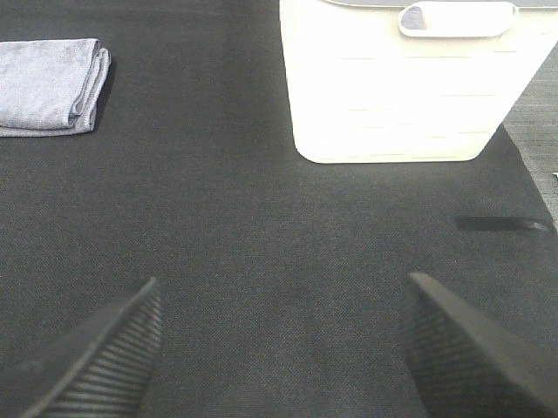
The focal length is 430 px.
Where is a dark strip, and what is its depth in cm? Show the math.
Location: (505, 223)
Endpoints: (455, 222), (552, 226)
Apparent size = sqrt((552 - 455)^2 + (226 - 222)^2) = 97 px
True size ≈ 9.6 cm
Depth = focal length * true size / apparent size = 430 * 9.6 / 97 = 42.6 cm
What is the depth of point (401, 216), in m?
0.446
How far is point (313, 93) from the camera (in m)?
0.409
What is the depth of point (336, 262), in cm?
40.8
